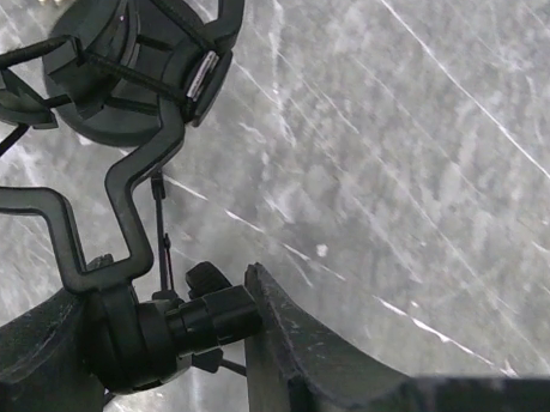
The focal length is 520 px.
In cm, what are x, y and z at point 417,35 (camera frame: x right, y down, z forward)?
(9.2, -11.2, 35.7)

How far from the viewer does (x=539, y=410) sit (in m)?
0.035

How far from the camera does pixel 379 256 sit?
31.8 centimetres

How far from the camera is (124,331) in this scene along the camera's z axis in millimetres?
109

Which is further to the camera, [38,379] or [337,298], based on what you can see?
[337,298]

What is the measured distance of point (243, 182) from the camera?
0.319m

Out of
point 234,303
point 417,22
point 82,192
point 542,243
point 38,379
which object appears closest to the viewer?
point 38,379

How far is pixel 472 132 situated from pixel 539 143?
1.65 inches

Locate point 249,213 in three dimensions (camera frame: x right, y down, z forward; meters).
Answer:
(-0.016, 0.005, 0.315)

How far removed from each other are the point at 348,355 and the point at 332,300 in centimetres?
22.6

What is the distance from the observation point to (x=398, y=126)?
0.340 metres

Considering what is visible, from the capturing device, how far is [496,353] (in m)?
0.312

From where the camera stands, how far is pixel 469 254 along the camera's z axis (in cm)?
32.5

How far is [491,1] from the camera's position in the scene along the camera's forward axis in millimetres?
370

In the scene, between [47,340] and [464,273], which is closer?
[47,340]

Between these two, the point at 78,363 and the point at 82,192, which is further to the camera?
the point at 82,192

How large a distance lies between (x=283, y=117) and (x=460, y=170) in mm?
114

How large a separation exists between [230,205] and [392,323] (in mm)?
117

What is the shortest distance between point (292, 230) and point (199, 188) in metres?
0.062

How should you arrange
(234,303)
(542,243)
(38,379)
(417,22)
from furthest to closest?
1. (417,22)
2. (542,243)
3. (234,303)
4. (38,379)

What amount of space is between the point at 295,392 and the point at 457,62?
1.092 ft

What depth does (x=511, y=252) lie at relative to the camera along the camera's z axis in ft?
1.076

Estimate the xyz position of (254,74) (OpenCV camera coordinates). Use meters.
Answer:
(-0.014, -0.085, 0.338)
